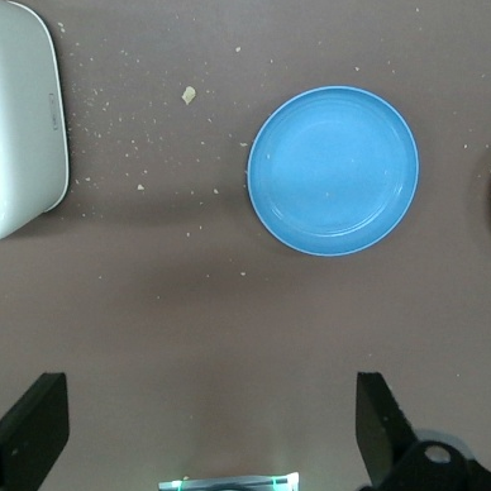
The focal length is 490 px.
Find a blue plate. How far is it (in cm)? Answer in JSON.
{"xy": [334, 155], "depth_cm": 58.0}
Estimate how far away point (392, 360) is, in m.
0.649
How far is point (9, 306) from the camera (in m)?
0.609
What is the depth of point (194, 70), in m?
0.556
